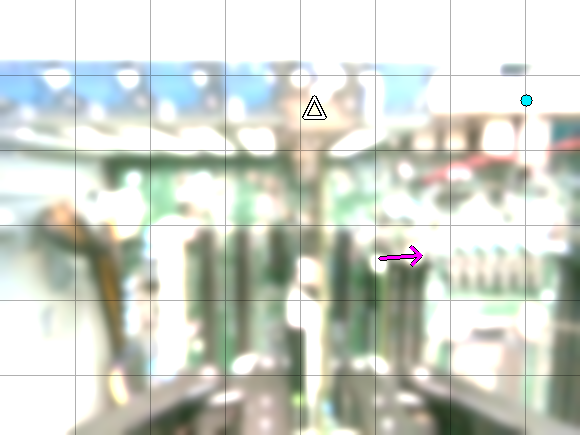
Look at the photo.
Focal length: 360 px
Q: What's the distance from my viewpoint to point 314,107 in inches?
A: Around 4 inches.
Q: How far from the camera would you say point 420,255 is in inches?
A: Around 8 inches.
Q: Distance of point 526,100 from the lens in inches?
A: Around 6 inches.
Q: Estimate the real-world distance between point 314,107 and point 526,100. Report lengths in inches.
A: Around 5 inches.
